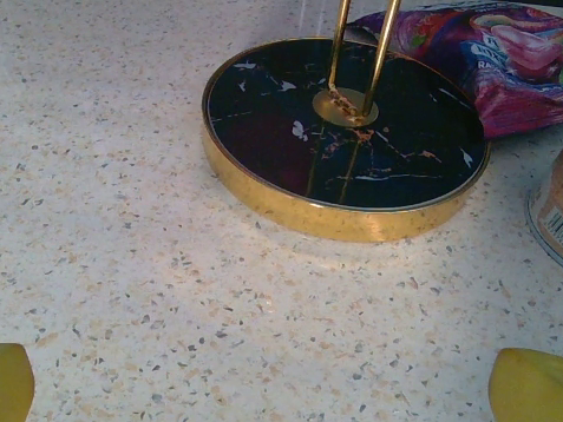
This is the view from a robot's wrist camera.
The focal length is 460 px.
- i need the depth for the spot at pixel (547,290)
(Unit: cm)
- 20.9 centimetres.
- What's the depth of the spot at pixel (450,344) in this frame, in cm?
- 18.6 centimetres.
- The spot at pixel (99,68) is less than 43 centimetres from camera, true? True or false?
- True.
